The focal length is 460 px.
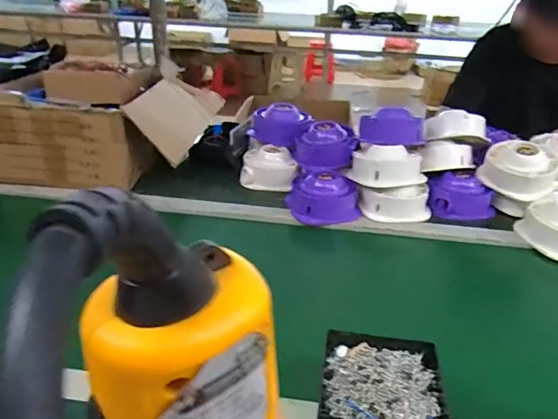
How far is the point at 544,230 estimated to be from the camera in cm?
79.8

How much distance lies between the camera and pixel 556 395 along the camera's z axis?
3.056 feet

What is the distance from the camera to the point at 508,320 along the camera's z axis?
100.2cm

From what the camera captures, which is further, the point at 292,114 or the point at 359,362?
the point at 292,114

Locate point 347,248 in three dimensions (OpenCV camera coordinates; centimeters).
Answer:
(15.5, 8.7, 103.0)

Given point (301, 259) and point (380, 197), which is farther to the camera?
point (301, 259)

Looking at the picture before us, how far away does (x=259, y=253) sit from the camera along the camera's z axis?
3.203 ft

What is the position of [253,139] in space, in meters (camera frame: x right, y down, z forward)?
(-0.060, -0.166, 1.088)

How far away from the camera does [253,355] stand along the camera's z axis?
0.101 m

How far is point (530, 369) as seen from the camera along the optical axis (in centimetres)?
96.9

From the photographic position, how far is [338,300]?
1.067 m

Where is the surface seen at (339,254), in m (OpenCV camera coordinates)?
(0.137, 0.101, 1.032)

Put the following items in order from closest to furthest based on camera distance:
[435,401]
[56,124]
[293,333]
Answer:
[435,401]
[56,124]
[293,333]

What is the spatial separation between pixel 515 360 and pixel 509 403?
0.091 metres

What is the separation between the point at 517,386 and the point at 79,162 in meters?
1.018

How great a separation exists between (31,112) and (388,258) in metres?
0.791

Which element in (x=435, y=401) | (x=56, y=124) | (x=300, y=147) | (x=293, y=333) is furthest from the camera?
(x=293, y=333)

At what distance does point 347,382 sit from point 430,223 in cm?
52.4

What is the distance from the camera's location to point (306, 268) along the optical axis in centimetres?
102.6

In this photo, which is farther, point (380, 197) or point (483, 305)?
point (483, 305)

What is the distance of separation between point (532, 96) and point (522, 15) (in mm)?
222

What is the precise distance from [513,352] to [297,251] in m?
0.520

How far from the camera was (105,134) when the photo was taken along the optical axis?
87.8 centimetres
